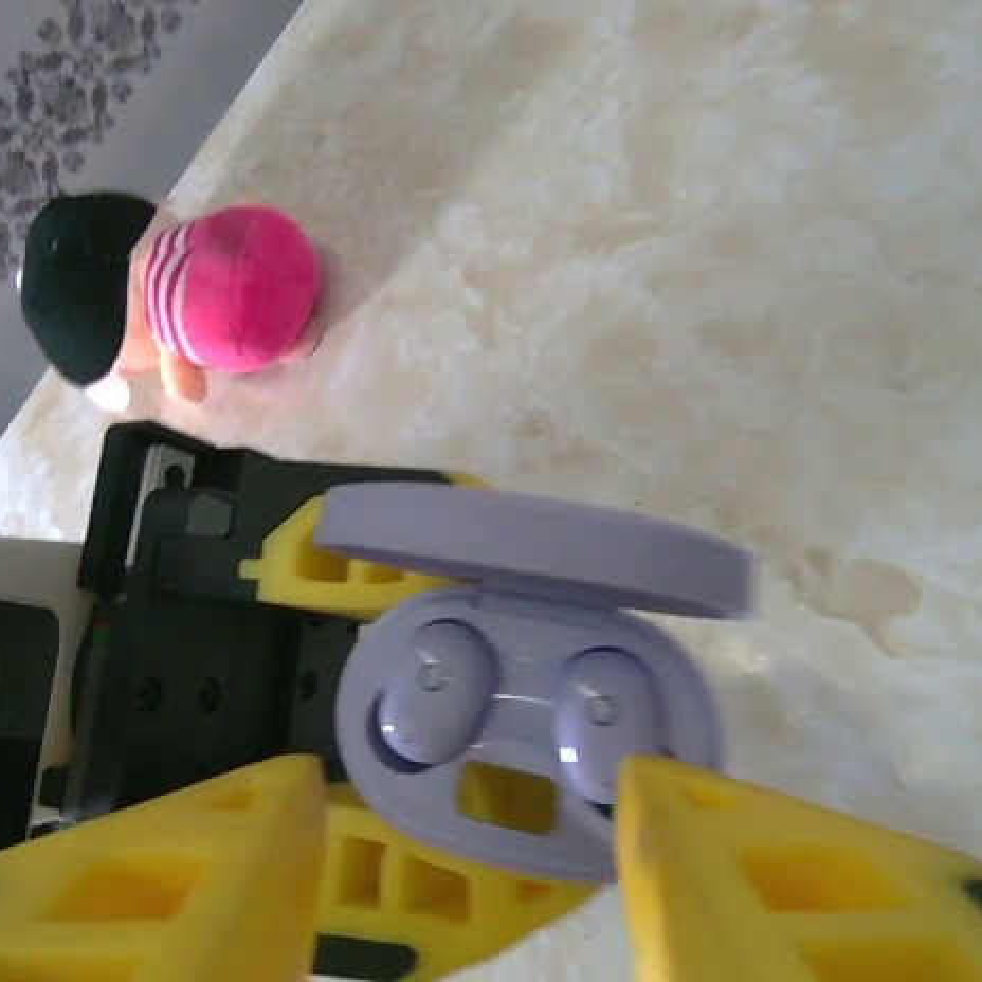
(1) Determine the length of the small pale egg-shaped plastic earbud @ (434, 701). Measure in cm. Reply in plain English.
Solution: Tip to tip, the small pale egg-shaped plastic earbud @ (434, 701) measures about 2.2 centimetres.
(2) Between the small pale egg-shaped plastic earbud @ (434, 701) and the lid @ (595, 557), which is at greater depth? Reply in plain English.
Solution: Depth comparison of the small pale egg-shaped plastic earbud @ (434, 701) and the lid @ (595, 557): the farther is the small pale egg-shaped plastic earbud.
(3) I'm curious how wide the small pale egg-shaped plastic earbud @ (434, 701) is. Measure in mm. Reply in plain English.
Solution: The real width of the small pale egg-shaped plastic earbud @ (434, 701) is roughly 15 millimetres.
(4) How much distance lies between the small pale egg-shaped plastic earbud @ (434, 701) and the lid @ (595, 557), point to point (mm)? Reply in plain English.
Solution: Going straight from the small pale egg-shaped plastic earbud @ (434, 701) to the lid @ (595, 557) covers 44 millimetres.
